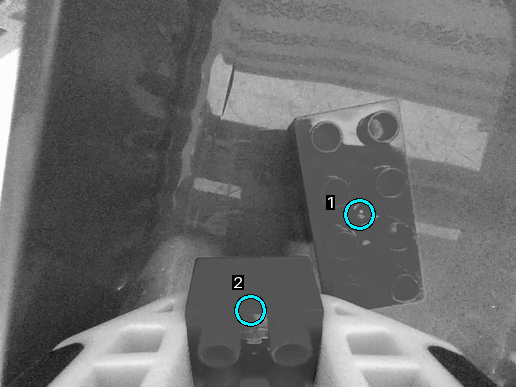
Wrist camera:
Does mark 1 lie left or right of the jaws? Right
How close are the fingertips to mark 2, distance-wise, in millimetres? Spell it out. Twenty-seven millimetres
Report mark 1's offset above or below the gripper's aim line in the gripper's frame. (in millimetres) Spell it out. Twenty-five millimetres up
